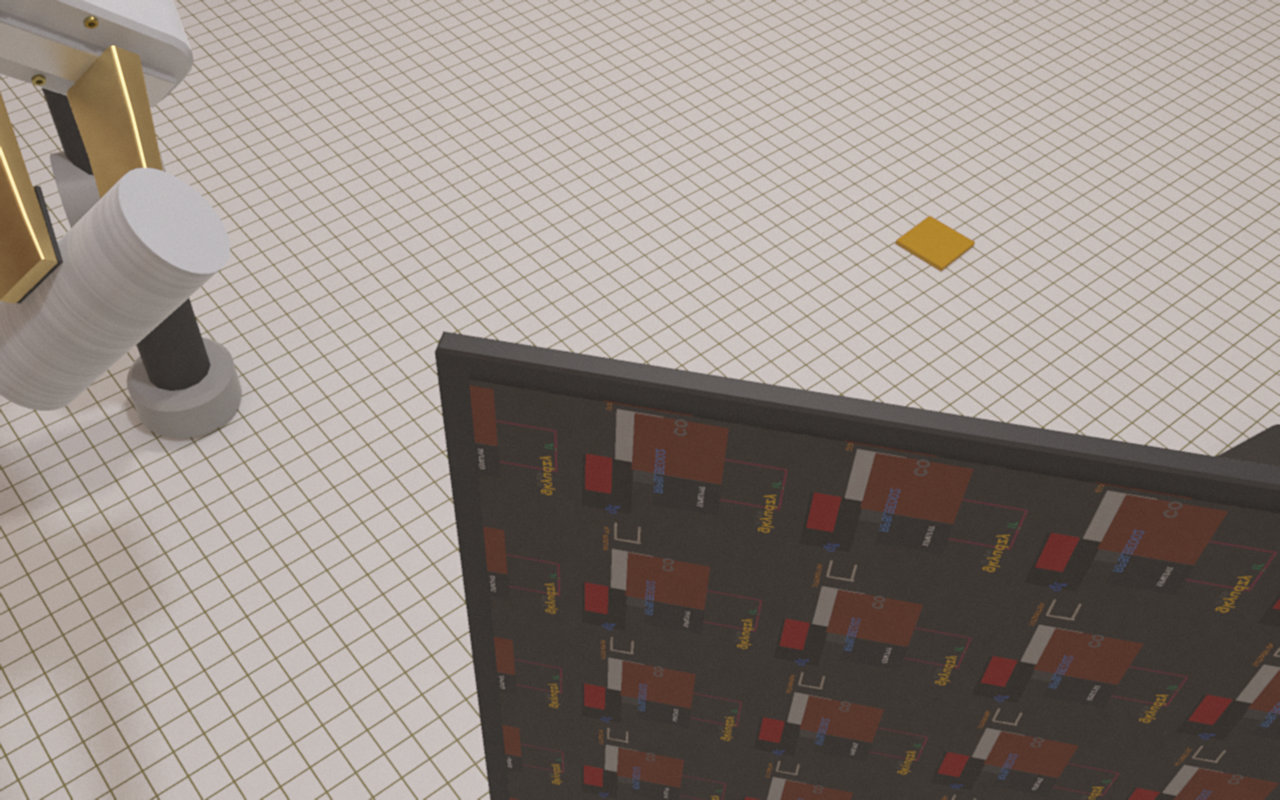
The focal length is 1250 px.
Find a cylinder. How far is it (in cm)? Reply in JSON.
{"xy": [109, 287], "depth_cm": 37.2}
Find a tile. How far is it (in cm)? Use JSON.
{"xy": [935, 243], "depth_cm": 100.2}
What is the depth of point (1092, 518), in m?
0.327
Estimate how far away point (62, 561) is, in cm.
77.6
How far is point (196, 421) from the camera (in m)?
0.833
